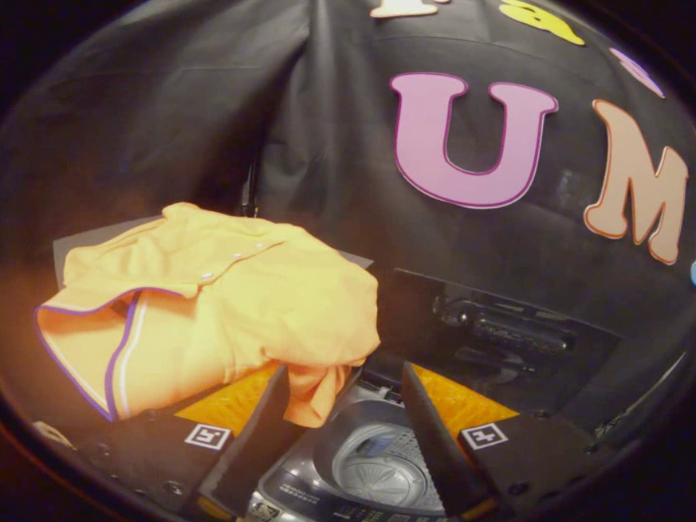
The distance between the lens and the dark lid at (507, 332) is 25.3 cm.
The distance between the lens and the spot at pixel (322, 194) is 56.9 cm.
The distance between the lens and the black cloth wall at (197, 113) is 37.1 cm.
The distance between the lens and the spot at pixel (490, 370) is 28.8 cm.
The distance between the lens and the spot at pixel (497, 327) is 26.0 cm.
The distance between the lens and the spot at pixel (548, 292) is 38.1 cm.
